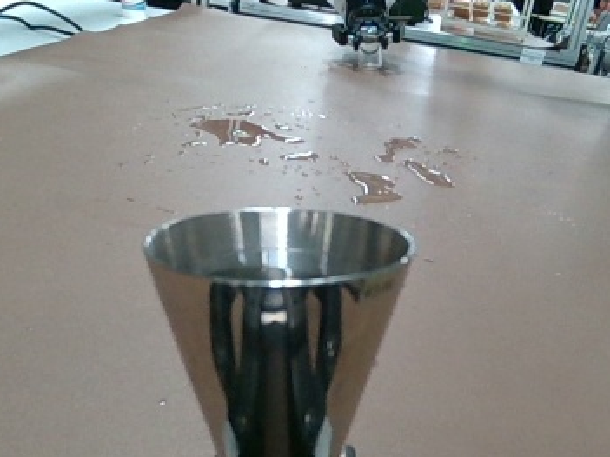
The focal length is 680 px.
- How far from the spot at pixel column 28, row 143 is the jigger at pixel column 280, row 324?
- 51.9 centimeters
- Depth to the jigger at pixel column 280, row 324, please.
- 9.8 centimeters
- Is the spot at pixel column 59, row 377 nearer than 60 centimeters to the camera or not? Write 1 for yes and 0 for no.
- 1
